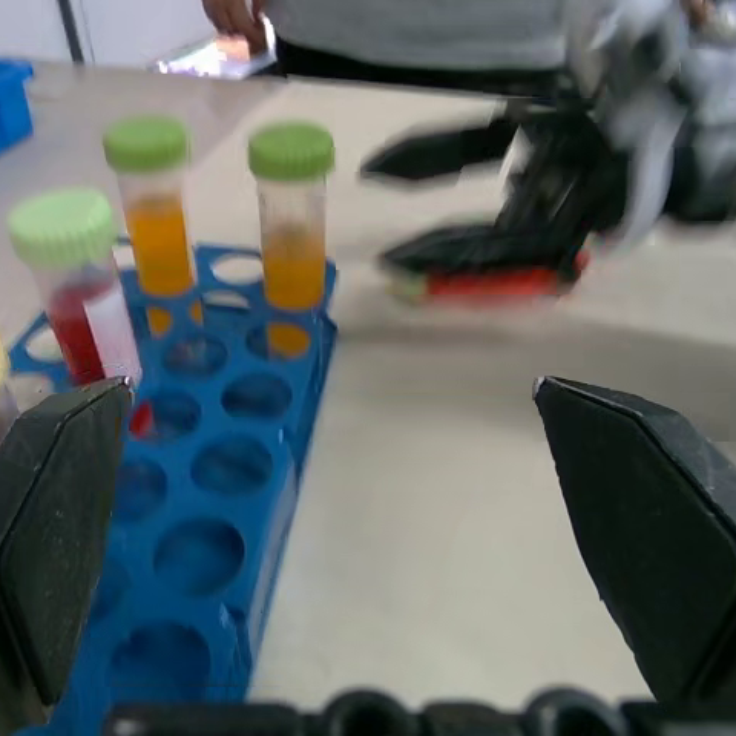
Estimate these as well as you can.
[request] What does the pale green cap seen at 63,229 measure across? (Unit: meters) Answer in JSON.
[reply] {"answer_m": 0.03}
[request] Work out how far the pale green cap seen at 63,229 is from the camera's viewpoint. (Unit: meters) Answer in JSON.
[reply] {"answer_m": 0.19}
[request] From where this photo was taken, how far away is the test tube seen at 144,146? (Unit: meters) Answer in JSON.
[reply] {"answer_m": 0.24}
